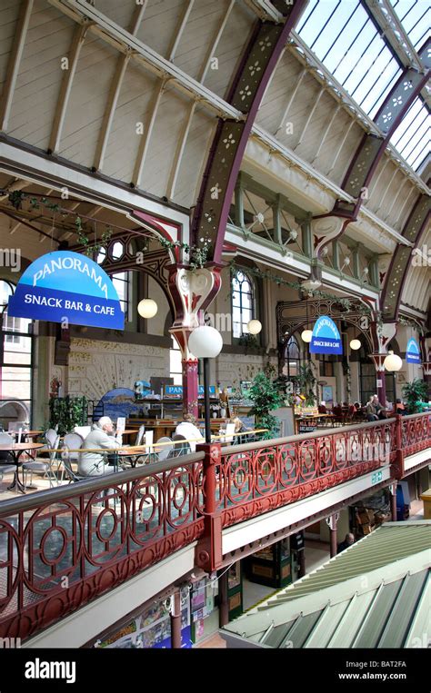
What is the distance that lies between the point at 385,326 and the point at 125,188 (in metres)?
12.6

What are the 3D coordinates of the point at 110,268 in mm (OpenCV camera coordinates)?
(-2499, -1861, 11727)

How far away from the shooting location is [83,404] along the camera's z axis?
13.1 metres

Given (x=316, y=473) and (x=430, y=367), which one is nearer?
(x=316, y=473)

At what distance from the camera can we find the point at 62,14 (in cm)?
610

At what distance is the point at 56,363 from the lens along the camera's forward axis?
13.1 meters

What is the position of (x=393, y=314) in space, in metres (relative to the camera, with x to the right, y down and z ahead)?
(6.28, -1.12, 17.41)

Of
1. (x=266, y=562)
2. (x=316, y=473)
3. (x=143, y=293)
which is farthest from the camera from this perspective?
(x=143, y=293)

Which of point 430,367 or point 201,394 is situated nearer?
point 201,394

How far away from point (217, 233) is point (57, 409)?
22.0 ft

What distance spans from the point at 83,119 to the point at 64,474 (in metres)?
5.88

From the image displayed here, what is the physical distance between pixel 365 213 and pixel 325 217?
211 cm

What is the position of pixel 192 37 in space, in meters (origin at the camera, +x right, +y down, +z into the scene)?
(-0.36, -4.85, 7.73)

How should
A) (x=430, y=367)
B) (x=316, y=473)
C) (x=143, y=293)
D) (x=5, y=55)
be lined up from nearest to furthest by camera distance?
(x=5, y=55)
(x=316, y=473)
(x=143, y=293)
(x=430, y=367)

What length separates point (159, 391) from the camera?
599 inches

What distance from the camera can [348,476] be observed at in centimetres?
861

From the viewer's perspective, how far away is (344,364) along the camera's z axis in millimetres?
27422

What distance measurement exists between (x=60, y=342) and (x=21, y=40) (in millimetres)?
8268

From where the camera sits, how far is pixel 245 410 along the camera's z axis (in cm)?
1202

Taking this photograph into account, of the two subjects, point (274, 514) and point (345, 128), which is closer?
point (274, 514)

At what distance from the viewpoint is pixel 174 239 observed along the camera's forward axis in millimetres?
8766

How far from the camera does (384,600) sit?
5.24 metres

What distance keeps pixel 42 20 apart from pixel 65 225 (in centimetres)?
709
